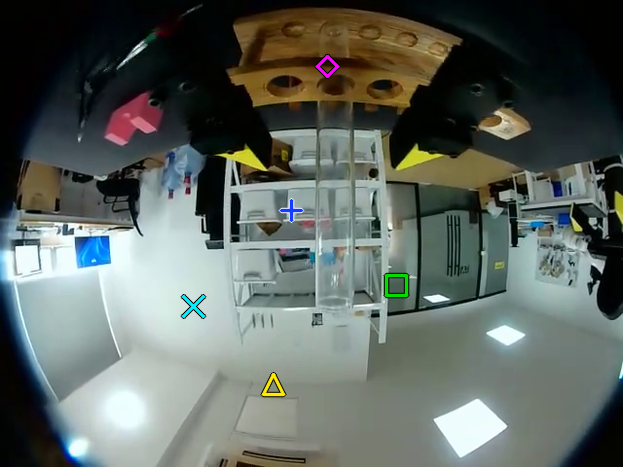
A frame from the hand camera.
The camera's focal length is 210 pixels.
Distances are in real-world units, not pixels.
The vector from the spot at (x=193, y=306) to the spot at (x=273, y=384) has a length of 121 centimetres.
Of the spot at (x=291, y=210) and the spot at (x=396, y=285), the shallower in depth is the spot at (x=291, y=210).
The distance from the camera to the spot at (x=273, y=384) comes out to 181 centimetres.
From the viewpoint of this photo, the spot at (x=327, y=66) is 8 centimetres away.
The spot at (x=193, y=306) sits 180 centimetres from the camera.
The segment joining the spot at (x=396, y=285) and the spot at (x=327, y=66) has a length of 355 centimetres.
